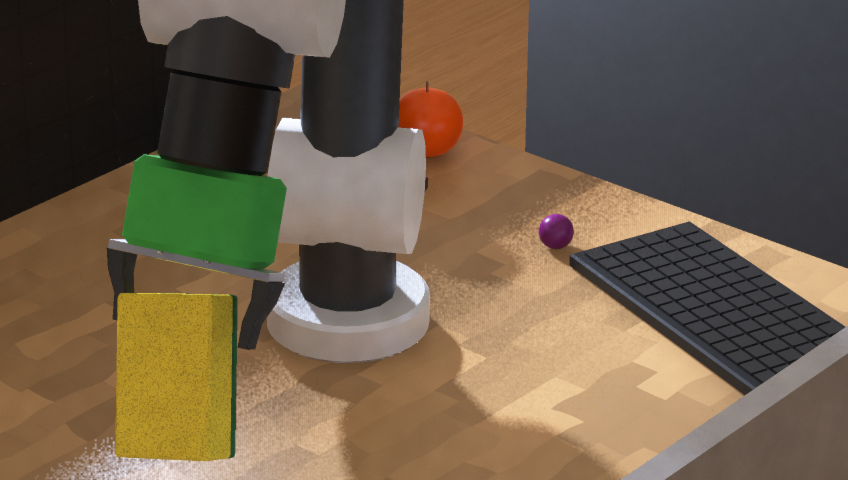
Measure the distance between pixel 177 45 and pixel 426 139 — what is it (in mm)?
891

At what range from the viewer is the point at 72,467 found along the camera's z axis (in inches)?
86.32

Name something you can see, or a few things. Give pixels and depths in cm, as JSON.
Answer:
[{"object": "ball", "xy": [556, 231], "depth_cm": 250.3}]

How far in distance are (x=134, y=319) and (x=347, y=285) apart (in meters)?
0.544

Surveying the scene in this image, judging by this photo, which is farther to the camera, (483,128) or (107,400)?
(483,128)

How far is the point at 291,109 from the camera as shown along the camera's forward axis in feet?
9.128

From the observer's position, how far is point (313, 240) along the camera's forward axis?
231.9 cm

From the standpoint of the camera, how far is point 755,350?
232.9cm

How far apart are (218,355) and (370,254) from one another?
0.545 m

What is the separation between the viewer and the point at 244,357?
92.38 inches

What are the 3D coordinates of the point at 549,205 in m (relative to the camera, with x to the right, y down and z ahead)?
(0.116, -0.032, 2.600)

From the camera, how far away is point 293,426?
2.249 meters

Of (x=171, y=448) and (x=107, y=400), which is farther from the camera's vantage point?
(x=107, y=400)

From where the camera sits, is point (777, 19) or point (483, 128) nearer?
point (777, 19)

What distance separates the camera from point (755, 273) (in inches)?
96.39

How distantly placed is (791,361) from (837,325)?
0.245 feet

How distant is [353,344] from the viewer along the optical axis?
2.327 m

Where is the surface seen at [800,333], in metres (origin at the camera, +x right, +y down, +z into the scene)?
(0.314, 0.078, 2.356)
